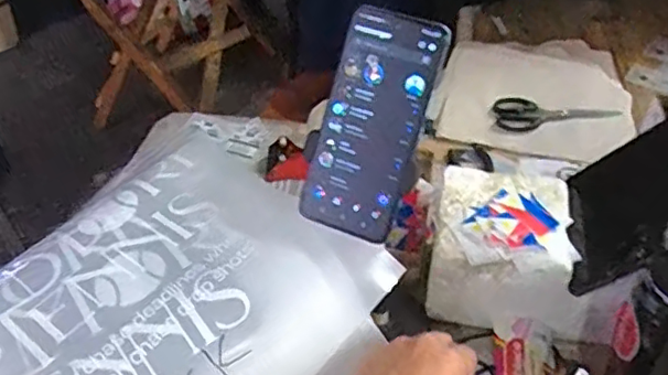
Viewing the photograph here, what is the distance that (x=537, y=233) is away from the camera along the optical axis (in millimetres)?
665

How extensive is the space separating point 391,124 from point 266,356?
0.22 meters

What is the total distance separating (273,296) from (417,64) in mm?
239

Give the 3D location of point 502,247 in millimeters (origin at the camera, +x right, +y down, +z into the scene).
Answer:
(169, 60, 651)

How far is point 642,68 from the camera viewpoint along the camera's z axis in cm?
113.8

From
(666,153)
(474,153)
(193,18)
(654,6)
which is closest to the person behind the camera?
(666,153)

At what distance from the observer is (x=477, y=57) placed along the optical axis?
1.13 meters

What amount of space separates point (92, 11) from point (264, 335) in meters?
1.55

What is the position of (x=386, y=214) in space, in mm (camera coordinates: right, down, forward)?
(40, 20, 491)

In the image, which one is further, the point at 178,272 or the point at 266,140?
the point at 266,140

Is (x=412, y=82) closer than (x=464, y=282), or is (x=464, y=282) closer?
(x=412, y=82)

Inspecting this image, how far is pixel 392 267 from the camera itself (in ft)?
1.94

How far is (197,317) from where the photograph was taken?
54.7cm

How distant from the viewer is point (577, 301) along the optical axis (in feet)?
2.21

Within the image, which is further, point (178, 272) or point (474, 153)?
point (474, 153)

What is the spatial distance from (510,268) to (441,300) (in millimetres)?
88

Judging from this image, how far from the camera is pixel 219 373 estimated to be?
53.3 centimetres

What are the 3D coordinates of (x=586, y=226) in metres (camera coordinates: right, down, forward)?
(0.268, 0.041, 0.689)

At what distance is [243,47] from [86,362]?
7.880ft

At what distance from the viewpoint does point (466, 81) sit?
1.05 metres

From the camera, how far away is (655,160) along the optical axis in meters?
0.66

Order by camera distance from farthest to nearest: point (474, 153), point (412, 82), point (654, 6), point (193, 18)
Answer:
point (193, 18)
point (654, 6)
point (474, 153)
point (412, 82)

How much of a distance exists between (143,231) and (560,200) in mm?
436
